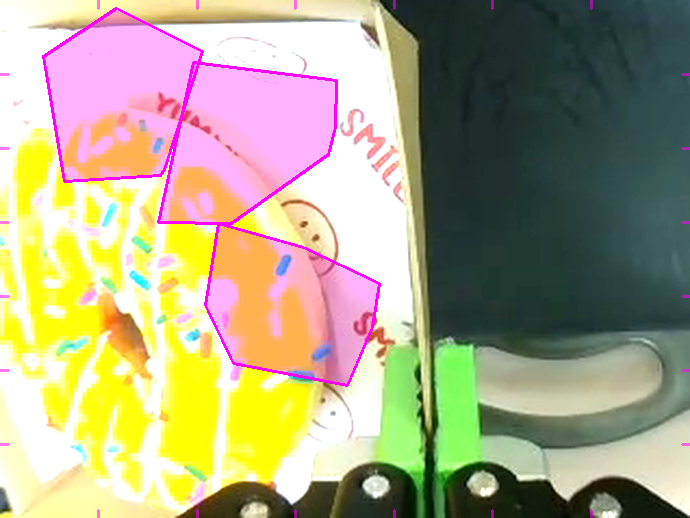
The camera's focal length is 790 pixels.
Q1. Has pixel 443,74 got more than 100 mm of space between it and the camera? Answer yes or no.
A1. Yes.

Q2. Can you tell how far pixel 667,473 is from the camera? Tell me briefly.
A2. It's roughly 341 mm from the lens.

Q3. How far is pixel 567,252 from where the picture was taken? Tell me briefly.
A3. 295 mm, roughly.

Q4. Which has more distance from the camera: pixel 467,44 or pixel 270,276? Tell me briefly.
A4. The more distant is pixel 467,44.

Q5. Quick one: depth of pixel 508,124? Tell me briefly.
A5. That's 277 mm.

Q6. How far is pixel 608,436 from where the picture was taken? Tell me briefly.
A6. Somewhere near 291 mm.

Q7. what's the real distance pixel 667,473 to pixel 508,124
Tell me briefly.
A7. Straight line: 188 mm.

